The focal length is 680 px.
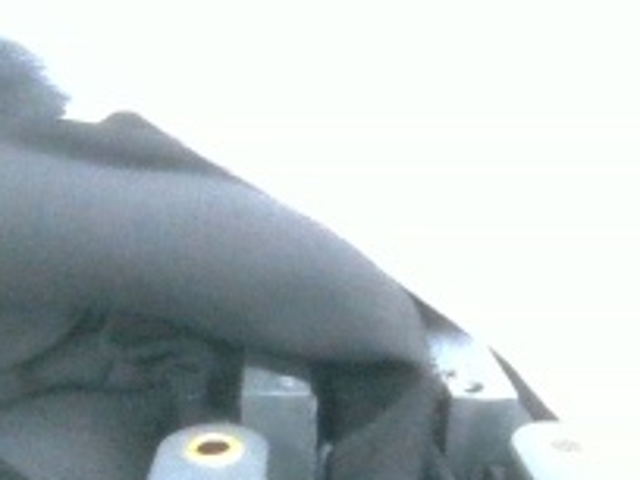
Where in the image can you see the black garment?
(92,277)

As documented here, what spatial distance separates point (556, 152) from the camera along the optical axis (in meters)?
0.313

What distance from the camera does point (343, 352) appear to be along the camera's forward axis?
90mm

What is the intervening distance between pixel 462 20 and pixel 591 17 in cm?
7.2

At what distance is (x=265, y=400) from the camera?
0.269 feet

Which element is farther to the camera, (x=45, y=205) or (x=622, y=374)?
(x=622, y=374)

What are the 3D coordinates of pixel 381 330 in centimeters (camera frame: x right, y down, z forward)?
(0.8, 1.2, 8.9)

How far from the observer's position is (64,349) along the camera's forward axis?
0.446 feet

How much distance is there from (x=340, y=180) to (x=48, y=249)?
18.7 centimetres

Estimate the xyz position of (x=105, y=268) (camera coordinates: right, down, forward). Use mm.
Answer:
(-33, 4, 104)

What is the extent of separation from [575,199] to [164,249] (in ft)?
0.791

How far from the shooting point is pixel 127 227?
101mm

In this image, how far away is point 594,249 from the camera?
11.21 inches

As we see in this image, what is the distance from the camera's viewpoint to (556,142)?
0.317 metres

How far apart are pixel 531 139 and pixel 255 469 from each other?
10.86 inches

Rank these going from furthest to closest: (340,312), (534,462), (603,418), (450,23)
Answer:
(450,23) > (603,418) > (340,312) > (534,462)

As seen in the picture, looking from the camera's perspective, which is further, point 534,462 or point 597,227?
point 597,227

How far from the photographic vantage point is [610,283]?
0.276 meters
